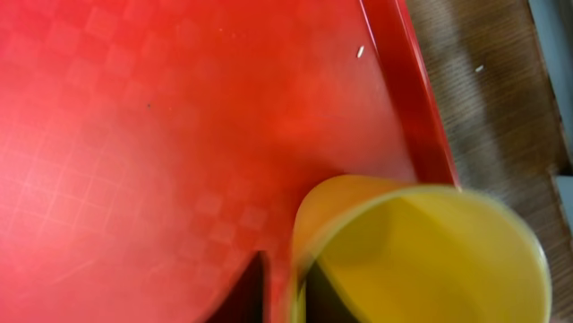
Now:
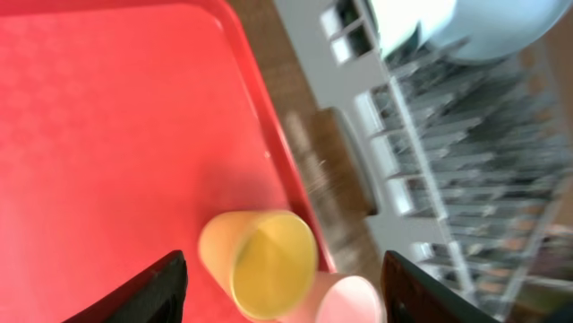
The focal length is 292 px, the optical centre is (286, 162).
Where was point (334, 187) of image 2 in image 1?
[496, 119]
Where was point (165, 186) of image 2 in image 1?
[179, 107]
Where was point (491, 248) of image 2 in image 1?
out of view
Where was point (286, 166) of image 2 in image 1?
[405, 74]
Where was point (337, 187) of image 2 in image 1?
[504, 118]
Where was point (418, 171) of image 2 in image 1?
out of view
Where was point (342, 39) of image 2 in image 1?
out of view
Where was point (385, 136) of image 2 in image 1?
out of view
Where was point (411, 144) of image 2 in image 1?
out of view
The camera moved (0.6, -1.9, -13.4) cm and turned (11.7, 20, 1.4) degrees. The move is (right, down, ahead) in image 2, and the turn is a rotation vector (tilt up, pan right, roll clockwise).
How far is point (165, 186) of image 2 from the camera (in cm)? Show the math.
In image 1: (179, 107)
Lens distortion: small
With the camera's turn undone = (179, 107) rotated by (-11.7, -20, -1.4) degrees = (43, 167)
Shift in x = 43 - 165 = -122 px
Pixels from centre = 43 - 286 = -243 px
Depth = (focal length × move right - pixels from centre × move ahead) / shift = (292 × 0.6 - (-243) × (-13.4)) / (-122) = (175.2 - 3256.2) / (-122) = -3081 / (-122) = 25.3 cm
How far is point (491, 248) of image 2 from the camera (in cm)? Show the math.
In image 1: out of view, so can't triangulate
Depth by eye ≈ 42.6 cm
